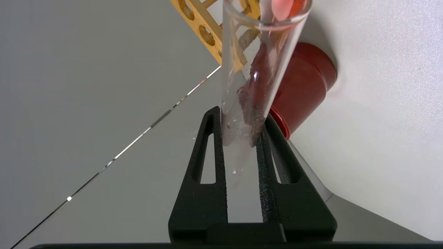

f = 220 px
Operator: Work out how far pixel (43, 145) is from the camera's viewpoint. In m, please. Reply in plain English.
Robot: Relative to the camera, pixel (43, 145) sits at a depth of 0.361 m.
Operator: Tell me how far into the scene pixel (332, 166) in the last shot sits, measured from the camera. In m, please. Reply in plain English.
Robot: Pixel (332, 166) in the last shot lies at roughly 0.433 m from the camera.
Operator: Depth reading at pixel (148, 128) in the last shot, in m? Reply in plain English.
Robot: From the lens, pixel (148, 128) in the last shot is about 0.411 m away.
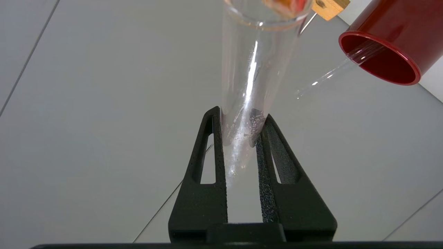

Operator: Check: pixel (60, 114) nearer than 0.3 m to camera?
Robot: no
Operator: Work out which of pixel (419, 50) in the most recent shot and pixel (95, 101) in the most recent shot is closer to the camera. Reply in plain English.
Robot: In the depth comparison of pixel (419, 50) in the most recent shot and pixel (95, 101) in the most recent shot, the closer one is pixel (419, 50) in the most recent shot.
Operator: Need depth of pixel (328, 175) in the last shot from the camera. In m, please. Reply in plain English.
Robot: The photo places pixel (328, 175) in the last shot at a depth of 0.458 m.
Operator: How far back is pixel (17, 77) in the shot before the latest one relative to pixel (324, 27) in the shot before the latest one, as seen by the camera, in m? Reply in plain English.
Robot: The distance from the camera to pixel (17, 77) in the shot before the latest one exceeds that to pixel (324, 27) in the shot before the latest one by 0.125 m.
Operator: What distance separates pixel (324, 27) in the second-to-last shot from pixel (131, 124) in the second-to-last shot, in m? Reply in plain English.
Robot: The distance from pixel (324, 27) in the second-to-last shot to pixel (131, 124) in the second-to-last shot is 0.333 m.
